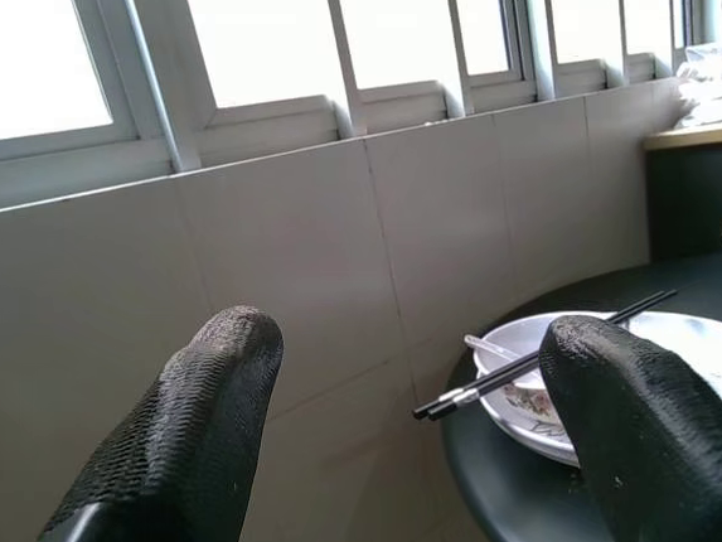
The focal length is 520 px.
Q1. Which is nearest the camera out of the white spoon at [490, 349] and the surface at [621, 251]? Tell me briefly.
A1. The white spoon at [490, 349] is closest.

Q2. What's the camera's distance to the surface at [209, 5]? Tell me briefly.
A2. 20.4 inches from the camera.

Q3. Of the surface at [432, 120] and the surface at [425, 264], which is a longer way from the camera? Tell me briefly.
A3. The surface at [432, 120], I'd say.

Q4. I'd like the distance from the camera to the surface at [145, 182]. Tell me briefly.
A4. Approximately 16.2 inches.

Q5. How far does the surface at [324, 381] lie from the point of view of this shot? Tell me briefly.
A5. 20.6 inches or so.

